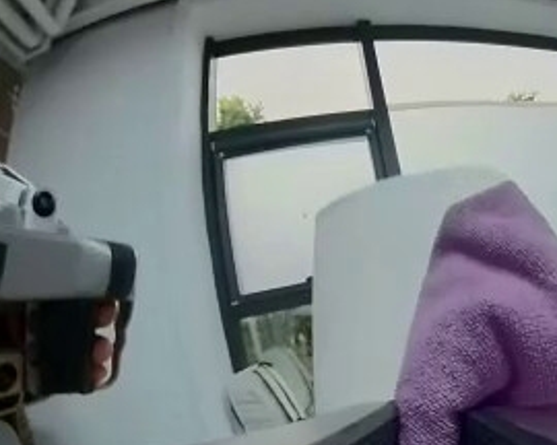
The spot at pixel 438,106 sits 1.604 m from the camera.
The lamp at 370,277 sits 0.139 m from the camera.
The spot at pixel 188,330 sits 1.298 m from the camera.
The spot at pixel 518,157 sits 1.441 m from the camera.
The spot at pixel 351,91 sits 1.730 m from the camera.
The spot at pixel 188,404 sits 1.236 m from the camera.
